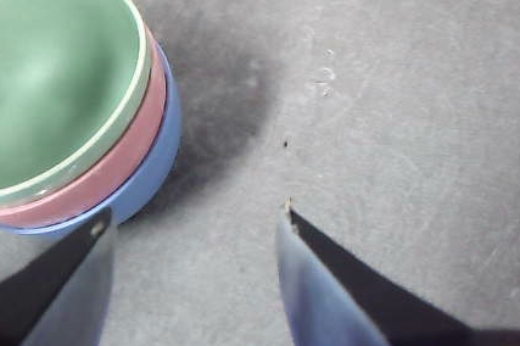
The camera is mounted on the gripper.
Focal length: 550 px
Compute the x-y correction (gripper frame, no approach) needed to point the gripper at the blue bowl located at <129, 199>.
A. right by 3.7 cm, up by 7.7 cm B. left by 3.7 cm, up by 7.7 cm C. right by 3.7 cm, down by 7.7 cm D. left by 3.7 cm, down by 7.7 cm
D. left by 3.7 cm, down by 7.7 cm
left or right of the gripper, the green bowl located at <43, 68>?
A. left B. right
A. left
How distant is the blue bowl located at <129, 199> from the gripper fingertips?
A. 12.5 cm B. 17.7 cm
B. 17.7 cm
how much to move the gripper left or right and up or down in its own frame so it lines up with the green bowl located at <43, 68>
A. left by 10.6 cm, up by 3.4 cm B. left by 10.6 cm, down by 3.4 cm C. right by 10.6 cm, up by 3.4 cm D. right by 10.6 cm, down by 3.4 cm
B. left by 10.6 cm, down by 3.4 cm
